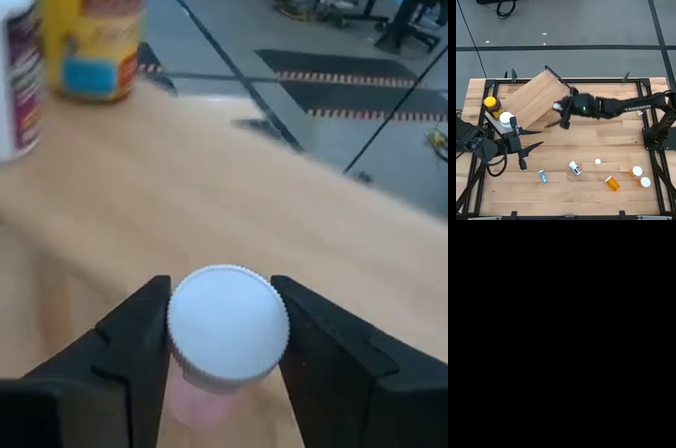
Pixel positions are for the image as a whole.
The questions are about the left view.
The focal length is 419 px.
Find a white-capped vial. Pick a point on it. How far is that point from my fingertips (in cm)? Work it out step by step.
Where the fingertips would meet: pixel (225, 289), depth ≈ 10.9 cm
White-capped vial: pixel (226, 323), depth ≈ 8.9 cm
Forward = object depth − fingertip depth = 8.9 − 10.9 = -2.0 cm
Right of the fingertips ≈ -0.2 cm
Down from the fingertips ≈ 0.4 cm
Straight-line distance = √(forward² + right² + down²) = √((-2.0)² + (-0.2)² + 0.4²) = 2.0 cm
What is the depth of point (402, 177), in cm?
221.9
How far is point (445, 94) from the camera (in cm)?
323.2
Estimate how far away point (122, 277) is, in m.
0.214
